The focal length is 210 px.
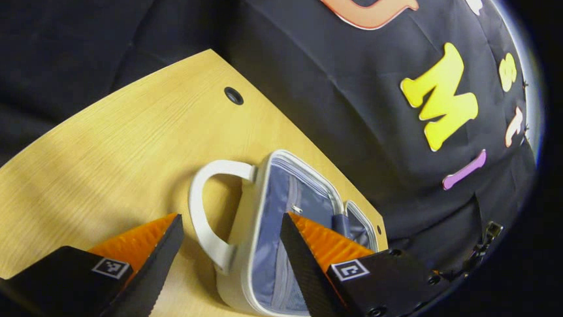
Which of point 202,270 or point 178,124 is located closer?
point 202,270

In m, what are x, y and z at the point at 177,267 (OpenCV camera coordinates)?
(-0.089, 0.122, 0.153)

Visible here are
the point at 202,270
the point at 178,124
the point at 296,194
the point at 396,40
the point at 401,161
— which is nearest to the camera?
the point at 202,270

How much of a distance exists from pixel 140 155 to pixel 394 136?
669 mm

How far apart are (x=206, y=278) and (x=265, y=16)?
551 millimetres

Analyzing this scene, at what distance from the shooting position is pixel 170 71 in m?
0.270

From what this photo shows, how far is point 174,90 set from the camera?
26.0 cm

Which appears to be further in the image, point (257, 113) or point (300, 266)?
point (257, 113)

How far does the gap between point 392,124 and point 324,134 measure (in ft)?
0.731

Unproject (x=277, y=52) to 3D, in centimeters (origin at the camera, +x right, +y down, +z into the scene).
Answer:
(0.2, -28.7, 44.2)

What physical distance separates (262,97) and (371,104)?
0.306 meters

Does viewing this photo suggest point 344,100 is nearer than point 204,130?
No

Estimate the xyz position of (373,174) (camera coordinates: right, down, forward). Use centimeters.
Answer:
(34.8, 7.8, 72.3)

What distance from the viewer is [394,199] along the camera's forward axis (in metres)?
0.831

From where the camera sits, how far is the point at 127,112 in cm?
17.9

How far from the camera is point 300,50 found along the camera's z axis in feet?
1.425

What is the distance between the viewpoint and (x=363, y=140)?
2.027ft

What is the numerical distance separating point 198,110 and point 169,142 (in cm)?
9.6

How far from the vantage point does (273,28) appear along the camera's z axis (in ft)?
1.298

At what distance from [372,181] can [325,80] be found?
482 millimetres

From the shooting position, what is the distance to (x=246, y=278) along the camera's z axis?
13.0cm

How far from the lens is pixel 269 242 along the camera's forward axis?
20.8 cm

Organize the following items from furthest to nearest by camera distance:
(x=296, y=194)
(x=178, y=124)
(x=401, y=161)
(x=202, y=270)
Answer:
(x=401, y=161) → (x=296, y=194) → (x=178, y=124) → (x=202, y=270)
